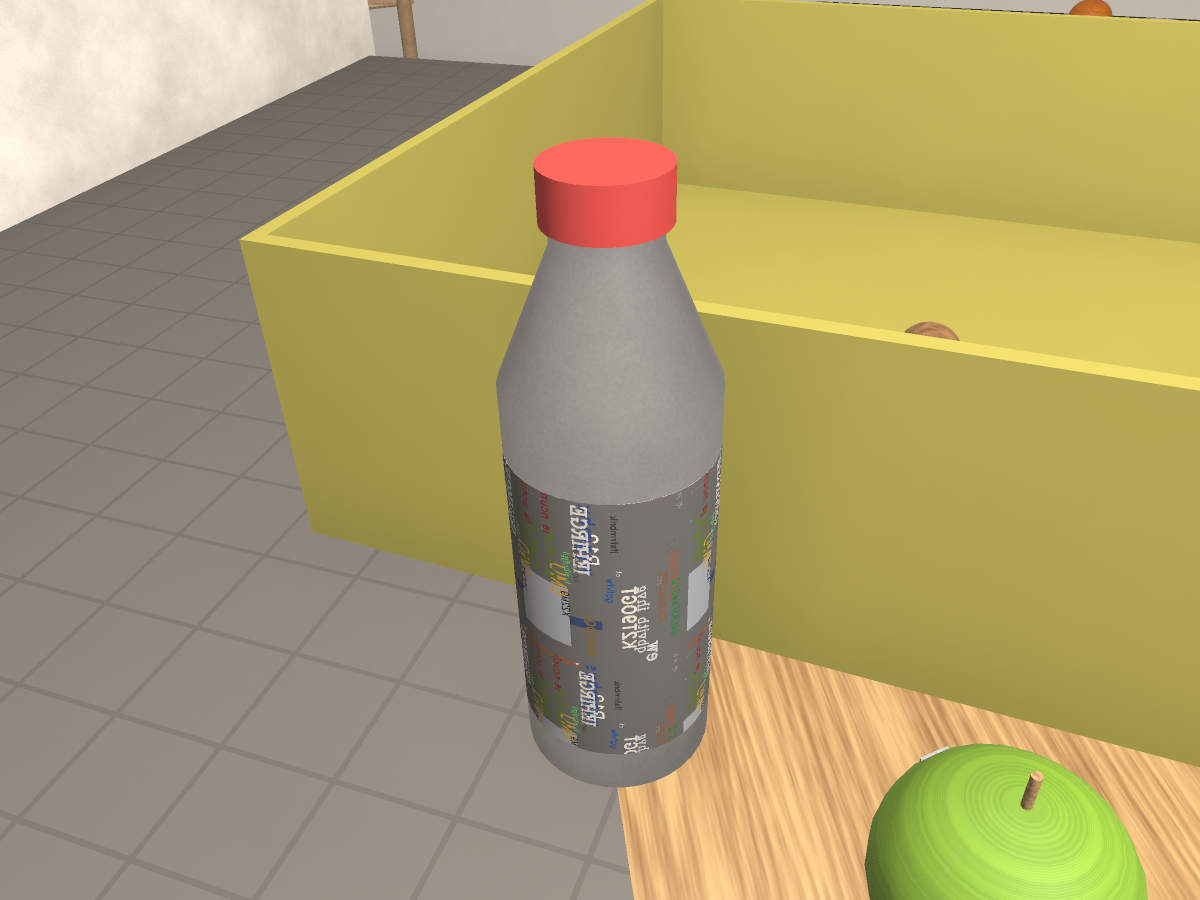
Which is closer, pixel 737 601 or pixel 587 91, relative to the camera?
pixel 737 601

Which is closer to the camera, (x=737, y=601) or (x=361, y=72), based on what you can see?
(x=737, y=601)

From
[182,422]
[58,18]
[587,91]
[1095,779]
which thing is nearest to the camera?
[1095,779]

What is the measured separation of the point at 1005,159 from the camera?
1.914ft

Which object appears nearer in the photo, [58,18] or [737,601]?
[737,601]

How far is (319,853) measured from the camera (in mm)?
268

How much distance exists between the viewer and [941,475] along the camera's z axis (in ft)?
0.862

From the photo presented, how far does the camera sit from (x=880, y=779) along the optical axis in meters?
0.282

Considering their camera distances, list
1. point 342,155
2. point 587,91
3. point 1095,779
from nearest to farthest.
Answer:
point 1095,779, point 587,91, point 342,155

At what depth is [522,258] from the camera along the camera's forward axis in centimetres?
49.3

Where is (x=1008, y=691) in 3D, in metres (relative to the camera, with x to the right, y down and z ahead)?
(0.122, 0.072, 0.294)

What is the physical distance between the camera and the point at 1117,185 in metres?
0.568

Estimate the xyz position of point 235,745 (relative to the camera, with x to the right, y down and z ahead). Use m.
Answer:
(-0.110, 0.089, 0.299)

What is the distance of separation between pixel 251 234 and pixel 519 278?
0.096 m

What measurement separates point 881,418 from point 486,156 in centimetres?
24.9

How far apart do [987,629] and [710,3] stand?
452 millimetres

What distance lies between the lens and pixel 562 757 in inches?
11.14

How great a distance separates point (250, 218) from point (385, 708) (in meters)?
0.441

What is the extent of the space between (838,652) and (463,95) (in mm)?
701

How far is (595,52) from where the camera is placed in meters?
0.527

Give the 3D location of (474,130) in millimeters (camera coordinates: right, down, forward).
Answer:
(-54, -137, 424)

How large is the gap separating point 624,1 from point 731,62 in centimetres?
336.6

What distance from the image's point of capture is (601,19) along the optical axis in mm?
3730
